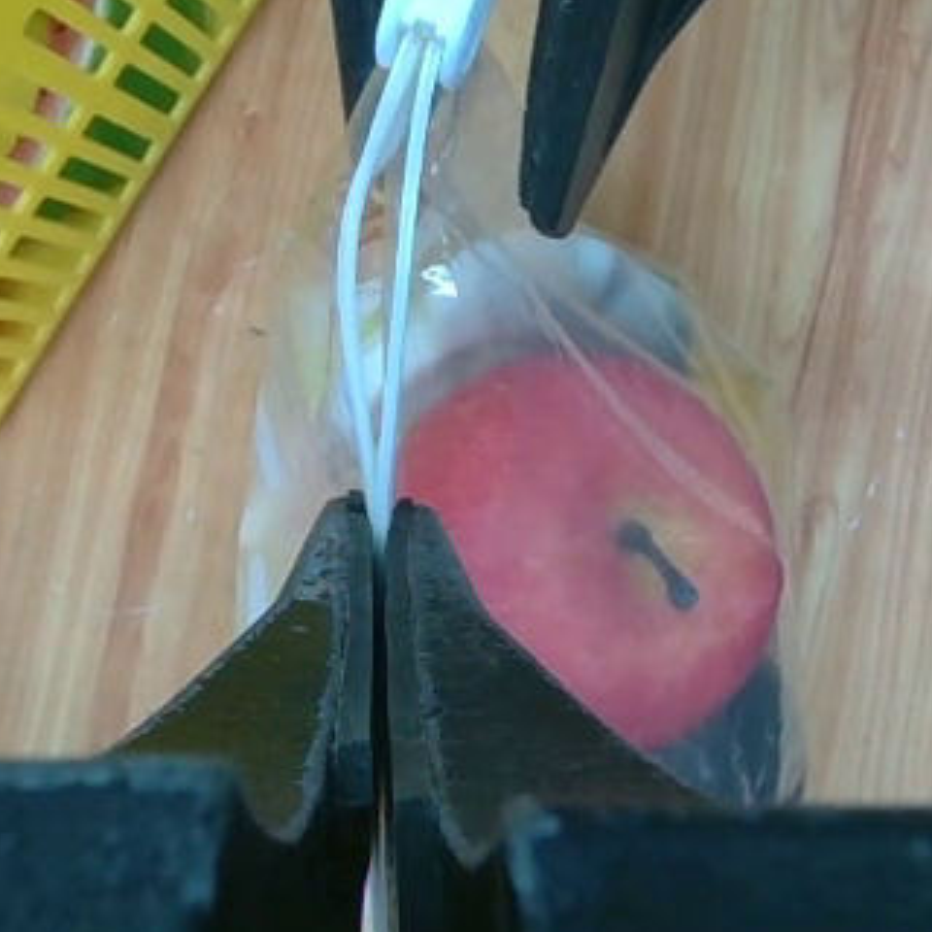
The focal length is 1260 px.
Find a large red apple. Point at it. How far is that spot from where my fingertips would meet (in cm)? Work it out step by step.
Where the fingertips would meet: pixel (383, 527), depth ≈ 14.9 cm
Large red apple: pixel (575, 461), depth ≈ 21.6 cm
Forward = object depth - fingertip depth = 21.6 - 14.9 = 6.7 cm
Right of the fingertips ≈ 3.2 cm
Down from the fingertips ≈ -0.3 cm
Distance = √(forward² + right² + down²) = √(6.7² + 3.2² + (-0.3)²) = 7.4 cm
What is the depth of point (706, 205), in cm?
37.7
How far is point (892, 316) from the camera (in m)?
0.356
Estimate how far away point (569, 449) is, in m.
0.217
